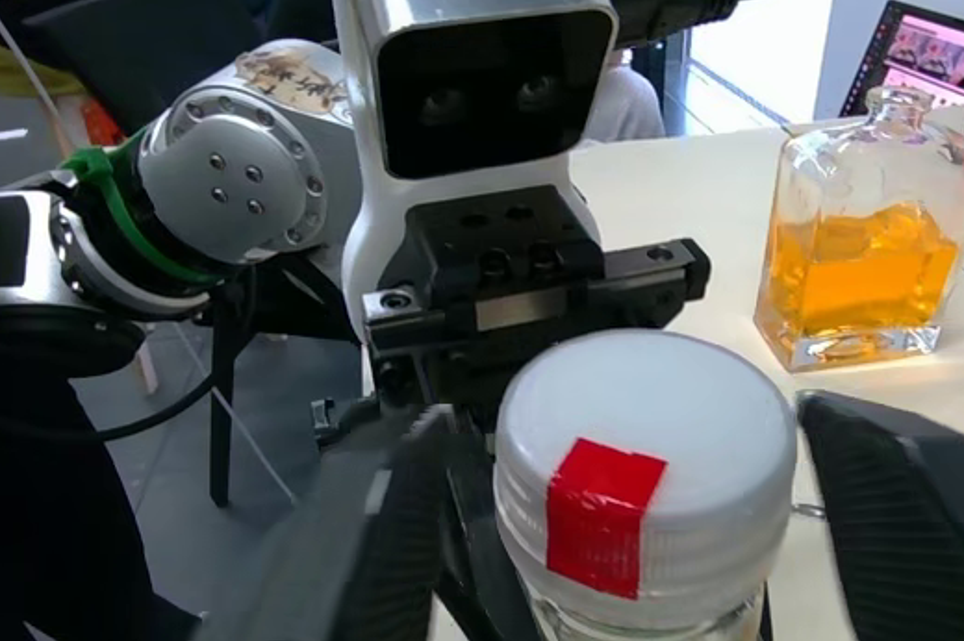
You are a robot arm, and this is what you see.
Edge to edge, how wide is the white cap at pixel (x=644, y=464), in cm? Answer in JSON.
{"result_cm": 3.3}

